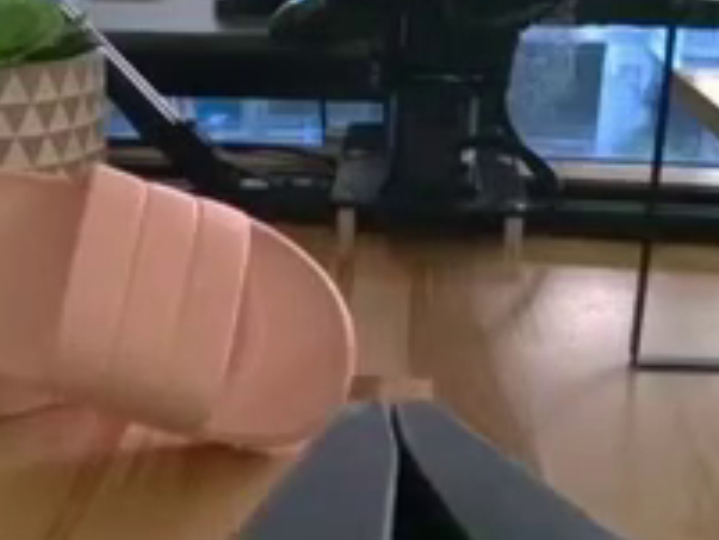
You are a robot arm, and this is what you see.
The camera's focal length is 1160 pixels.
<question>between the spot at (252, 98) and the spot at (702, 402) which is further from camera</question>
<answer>spot at (252, 98)</answer>
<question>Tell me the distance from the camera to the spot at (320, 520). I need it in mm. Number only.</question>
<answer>79</answer>
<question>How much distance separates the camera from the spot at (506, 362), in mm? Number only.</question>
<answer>545</answer>
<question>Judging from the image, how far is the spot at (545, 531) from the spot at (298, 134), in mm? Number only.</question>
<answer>789</answer>
